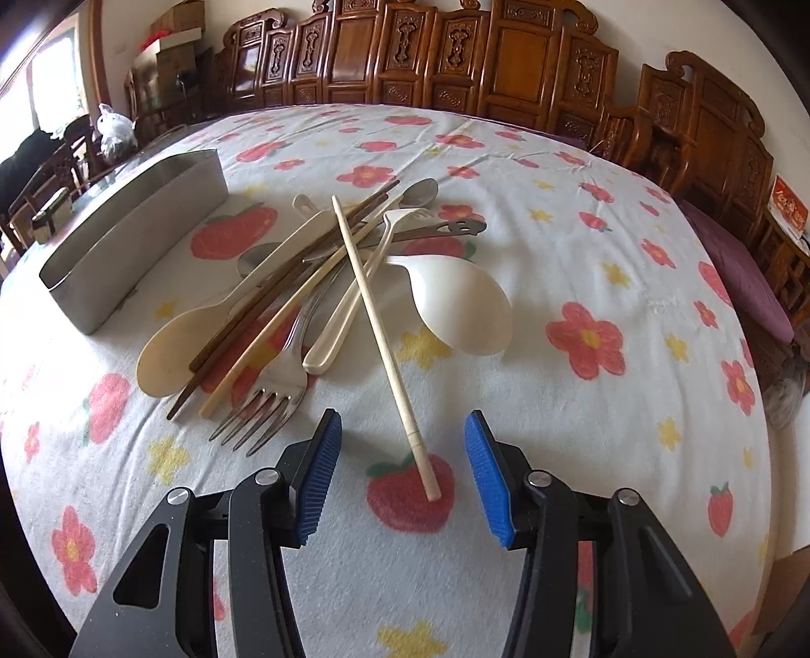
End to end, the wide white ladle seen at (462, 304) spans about 2.3 inches.
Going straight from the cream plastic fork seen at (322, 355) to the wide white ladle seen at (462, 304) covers 2.8 inches.
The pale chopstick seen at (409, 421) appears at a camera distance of 4.9 inches.
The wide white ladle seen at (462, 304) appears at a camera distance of 5.7 inches.
